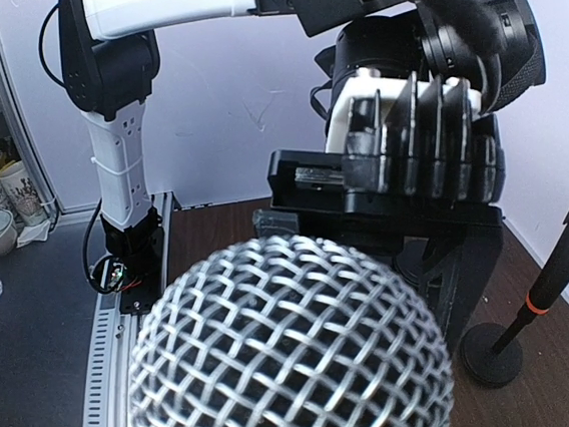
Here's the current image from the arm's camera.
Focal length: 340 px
the point at (46, 185) minus the point at (564, 316) depth (cm) = 17.6
the point at (473, 355) vs the point at (19, 203) nearer camera = point at (473, 355)
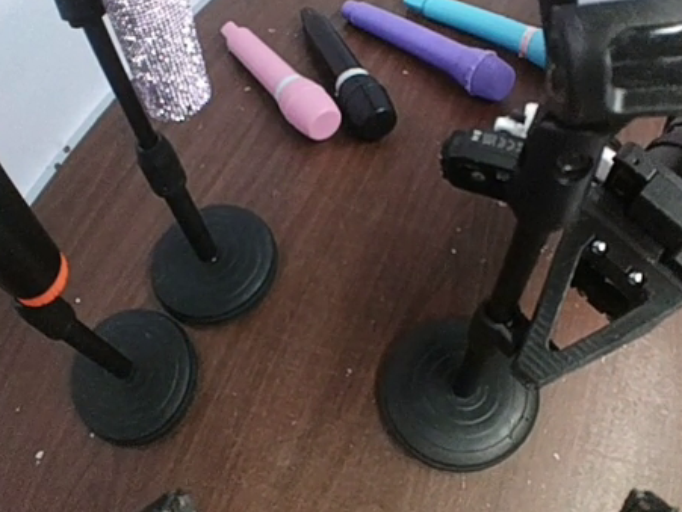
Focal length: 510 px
the point at (383, 227) minus the point at (640, 417) depth (cm) = 10.6
the point at (454, 396) vs the point at (455, 121) nearer camera = point at (454, 396)
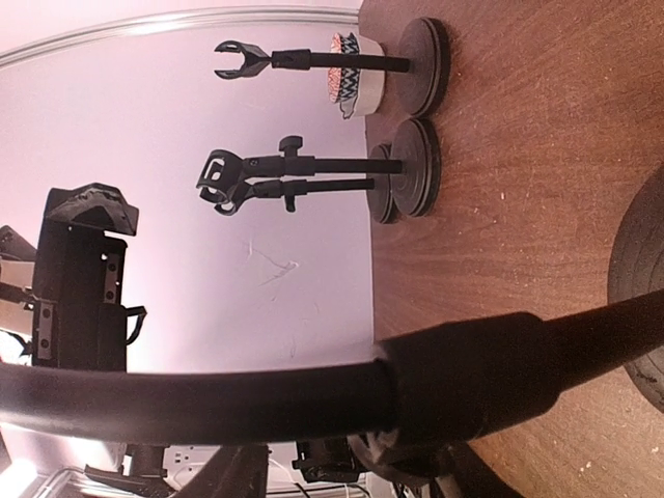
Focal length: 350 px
the point at (222, 138) vs the point at (403, 70) nearer camera = point at (403, 70)
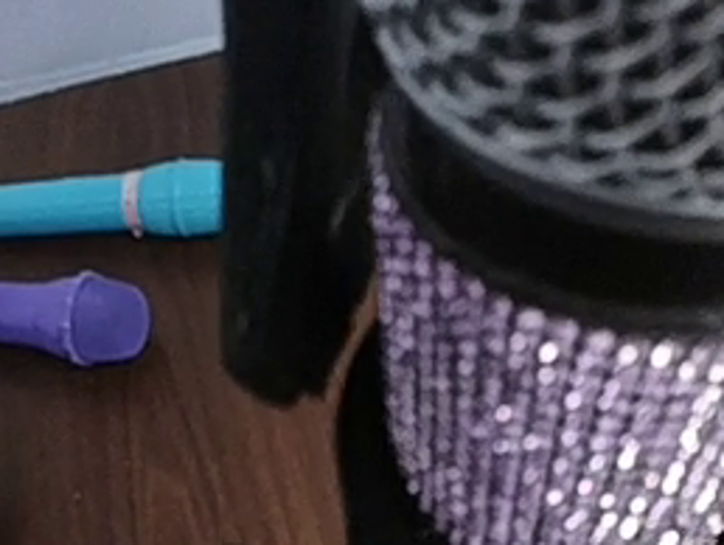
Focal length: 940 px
the point at (197, 523) vs the point at (486, 313) nearer camera = point at (486, 313)
